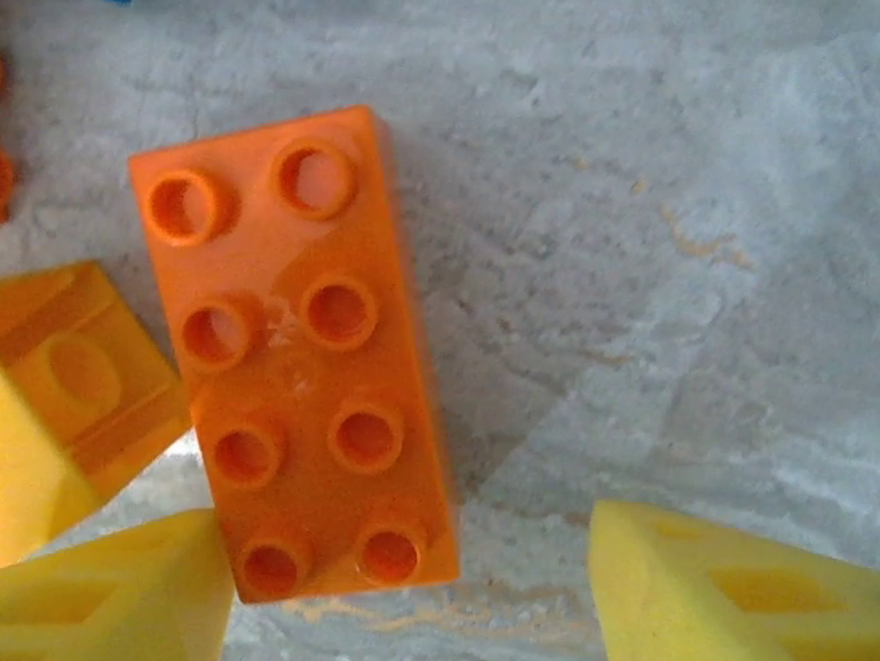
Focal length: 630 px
Q: Is it false or true that the yellow brick at [18, 409] lies on the side of the orange eight-stud brick at [298, 353] opposite the left? Answer in JSON.
A: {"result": "false"}
Q: Would a leftward swipe starting at the yellow brick at [18, 409], as seen by the camera, head toward the orange eight-stud brick at [298, 353]? Answer in JSON.
A: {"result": "no"}
